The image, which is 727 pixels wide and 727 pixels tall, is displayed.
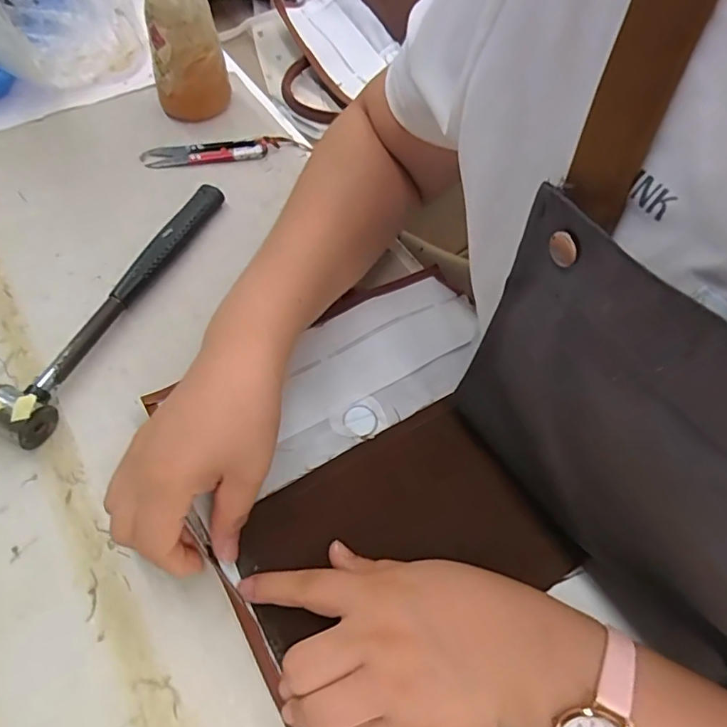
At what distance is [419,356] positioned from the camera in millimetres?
369

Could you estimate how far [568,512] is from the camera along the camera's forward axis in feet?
0.939

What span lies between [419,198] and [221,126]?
8.48 inches

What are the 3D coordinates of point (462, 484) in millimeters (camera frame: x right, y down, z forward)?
(60, 74, 331)

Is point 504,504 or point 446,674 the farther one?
point 504,504

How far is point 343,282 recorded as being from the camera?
13.86 inches

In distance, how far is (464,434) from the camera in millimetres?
339

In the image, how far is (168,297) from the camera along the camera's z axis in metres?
0.387

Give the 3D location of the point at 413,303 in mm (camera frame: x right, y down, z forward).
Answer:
(36, -44, 391)

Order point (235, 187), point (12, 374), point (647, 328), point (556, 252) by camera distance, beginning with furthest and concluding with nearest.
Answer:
point (235, 187) → point (12, 374) → point (556, 252) → point (647, 328)

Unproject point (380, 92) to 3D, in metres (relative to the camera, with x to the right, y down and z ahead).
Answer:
(0.011, -0.185, 0.364)

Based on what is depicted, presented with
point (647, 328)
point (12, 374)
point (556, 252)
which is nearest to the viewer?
point (647, 328)

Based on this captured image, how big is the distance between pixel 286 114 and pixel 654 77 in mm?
392

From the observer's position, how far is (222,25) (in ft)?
1.901

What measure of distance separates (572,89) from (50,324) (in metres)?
0.358

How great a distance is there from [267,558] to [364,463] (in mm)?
79

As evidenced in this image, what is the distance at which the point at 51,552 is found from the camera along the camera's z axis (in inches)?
11.81

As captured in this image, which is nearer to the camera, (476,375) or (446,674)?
(446,674)

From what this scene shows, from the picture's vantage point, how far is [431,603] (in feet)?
0.843

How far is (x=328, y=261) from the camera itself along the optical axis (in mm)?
321

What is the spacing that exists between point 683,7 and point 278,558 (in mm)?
306

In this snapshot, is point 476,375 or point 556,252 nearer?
point 556,252

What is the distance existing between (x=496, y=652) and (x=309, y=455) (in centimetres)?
14.8
